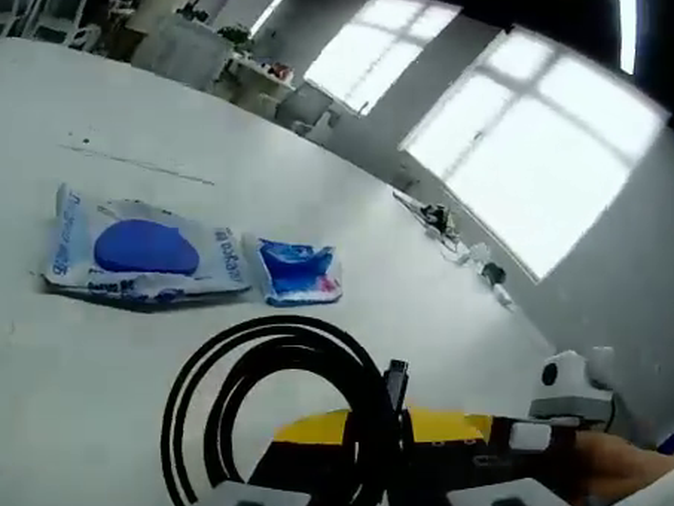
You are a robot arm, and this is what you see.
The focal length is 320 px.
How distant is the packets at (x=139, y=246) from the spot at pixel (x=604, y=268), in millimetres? The direct distance between the spot at pixel (x=604, y=268) and the packets at (x=139, y=246) works out to 2379 mm.
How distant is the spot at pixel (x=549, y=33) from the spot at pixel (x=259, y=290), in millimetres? The direct distance between the spot at pixel (x=259, y=290) and the spot at pixel (x=549, y=33) works out to 3294 mm.
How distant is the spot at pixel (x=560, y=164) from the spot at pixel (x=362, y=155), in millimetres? The direct distance between the spot at pixel (x=362, y=155) and the spot at pixel (x=560, y=164) works out to 1900 mm.
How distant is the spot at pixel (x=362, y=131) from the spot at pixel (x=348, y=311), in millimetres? The direct distance between the spot at pixel (x=348, y=311) and the spot at pixel (x=362, y=131) works out to 3074 mm.
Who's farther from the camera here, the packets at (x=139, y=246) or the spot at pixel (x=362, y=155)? From the camera's viewpoint, the farther of the packets at (x=139, y=246) and the spot at pixel (x=362, y=155) is the spot at pixel (x=362, y=155).
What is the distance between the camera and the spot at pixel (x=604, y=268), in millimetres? From the lens, the spot at pixel (x=604, y=268) is about 1557 mm away.
